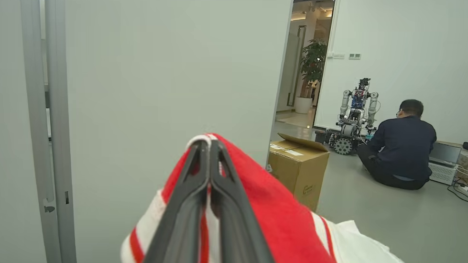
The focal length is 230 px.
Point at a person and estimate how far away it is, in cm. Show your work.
Pixel: (402, 147)
Edge pixels: (375, 180), (431, 125)
Size in pixels = √((431 − 375)² + (180 − 125)²) = 78 px
Real size ≈ 57.2 cm
Depth = focal length × real size ÷ size in pixels = 230 × 57.2 ÷ 78 = 168.7 cm
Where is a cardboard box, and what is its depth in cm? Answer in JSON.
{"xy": [299, 169], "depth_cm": 104.3}
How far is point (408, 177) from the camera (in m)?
1.622
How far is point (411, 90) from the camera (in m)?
2.252
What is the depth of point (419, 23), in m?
2.150
